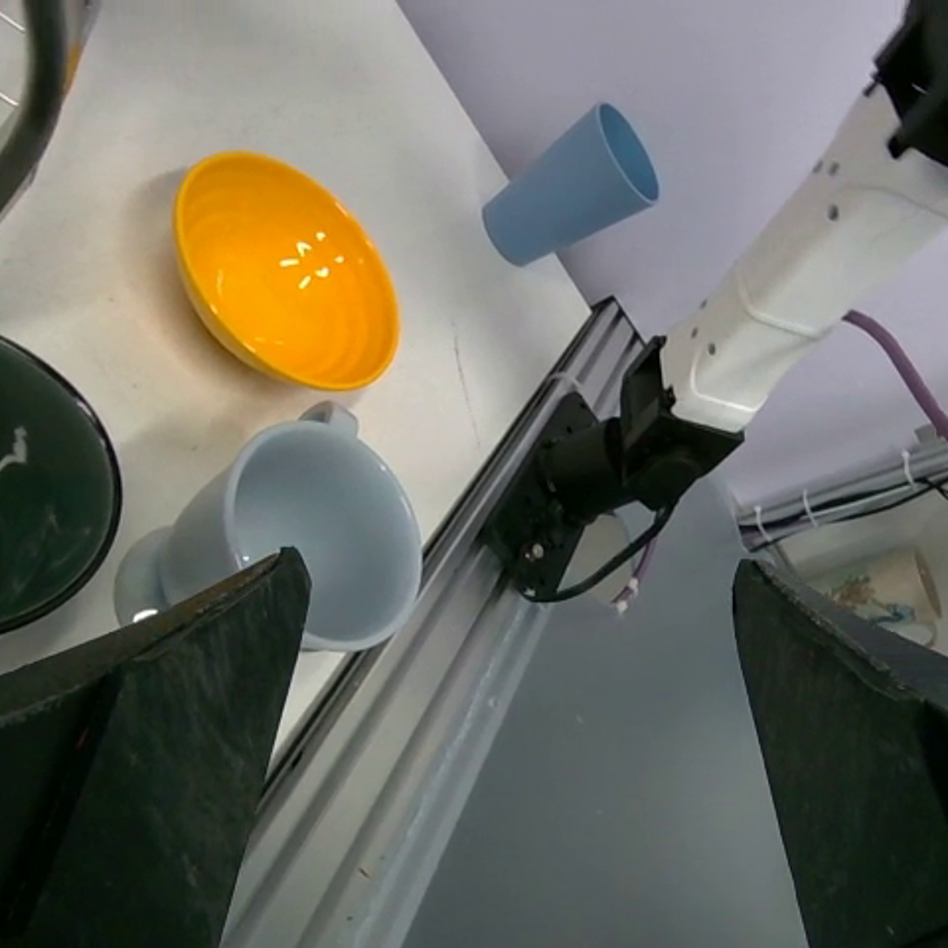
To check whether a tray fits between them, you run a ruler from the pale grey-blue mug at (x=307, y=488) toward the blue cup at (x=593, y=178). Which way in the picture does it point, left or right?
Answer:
right
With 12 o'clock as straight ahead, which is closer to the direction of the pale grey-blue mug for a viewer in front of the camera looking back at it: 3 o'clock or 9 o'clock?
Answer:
3 o'clock
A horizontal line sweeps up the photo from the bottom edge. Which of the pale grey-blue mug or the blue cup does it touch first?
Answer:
the pale grey-blue mug
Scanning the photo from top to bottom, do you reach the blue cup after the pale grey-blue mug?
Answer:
no
